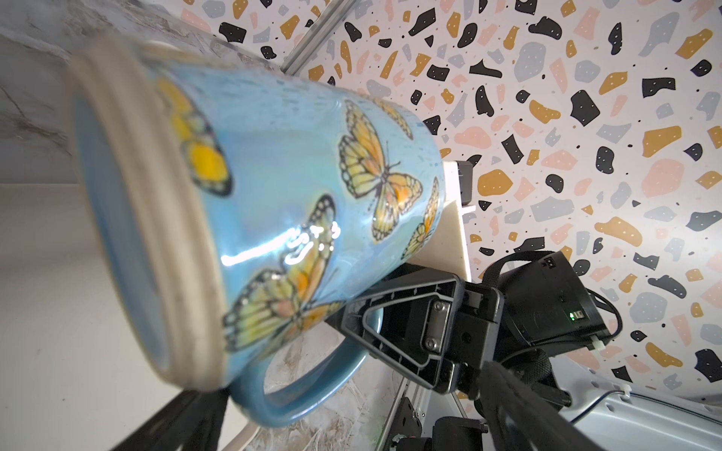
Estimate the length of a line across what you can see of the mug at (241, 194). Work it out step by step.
Real size ≈ 7.3 cm
Edges: (195, 389), (271, 72)
Size in the image = √((271 - 195)² + (389 - 72)²) = 326 px
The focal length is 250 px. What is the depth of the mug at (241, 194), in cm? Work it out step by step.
Distance = focal length · real size / size in the image = 250 · 7.3 / 326 = 5.6 cm
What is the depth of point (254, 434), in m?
0.256
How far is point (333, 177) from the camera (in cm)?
6.6
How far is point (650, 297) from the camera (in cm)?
50.0
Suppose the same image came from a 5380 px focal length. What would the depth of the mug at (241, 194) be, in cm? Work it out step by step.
Distance = focal length · real size / size in the image = 5380 · 7.3 / 326 = 120.5 cm
